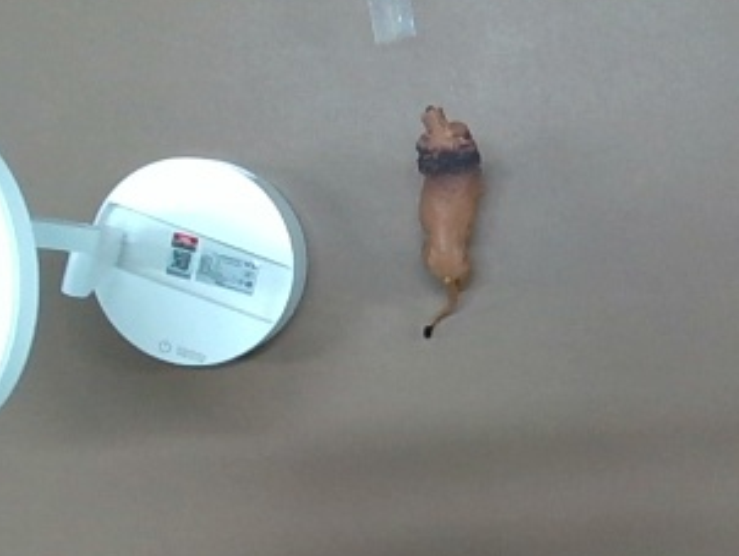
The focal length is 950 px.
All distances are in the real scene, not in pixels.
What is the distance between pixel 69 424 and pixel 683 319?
1.250ft

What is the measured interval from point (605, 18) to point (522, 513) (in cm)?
29.6

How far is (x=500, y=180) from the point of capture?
0.56 m

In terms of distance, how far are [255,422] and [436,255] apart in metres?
0.16

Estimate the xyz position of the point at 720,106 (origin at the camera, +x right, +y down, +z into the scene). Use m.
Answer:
(0.202, -0.099, 0.536)

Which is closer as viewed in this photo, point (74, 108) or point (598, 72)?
point (598, 72)

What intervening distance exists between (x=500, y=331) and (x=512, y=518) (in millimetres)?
116

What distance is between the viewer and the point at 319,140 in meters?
0.57

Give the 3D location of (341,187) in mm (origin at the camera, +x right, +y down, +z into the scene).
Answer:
(-15, -52, 571)

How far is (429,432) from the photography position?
0.57 m

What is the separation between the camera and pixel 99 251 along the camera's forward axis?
18.85 inches

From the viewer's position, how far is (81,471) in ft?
1.99

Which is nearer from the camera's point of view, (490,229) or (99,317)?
(490,229)

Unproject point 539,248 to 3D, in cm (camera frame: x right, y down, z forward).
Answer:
(10.1, -1.7, 55.6)

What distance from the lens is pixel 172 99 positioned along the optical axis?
58.0cm

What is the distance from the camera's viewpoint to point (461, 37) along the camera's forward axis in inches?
21.84

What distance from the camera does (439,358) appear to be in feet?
1.87

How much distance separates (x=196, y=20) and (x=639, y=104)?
260mm

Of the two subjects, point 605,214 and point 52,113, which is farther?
point 52,113

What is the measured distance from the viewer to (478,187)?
0.52m

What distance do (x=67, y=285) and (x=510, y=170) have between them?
0.820ft
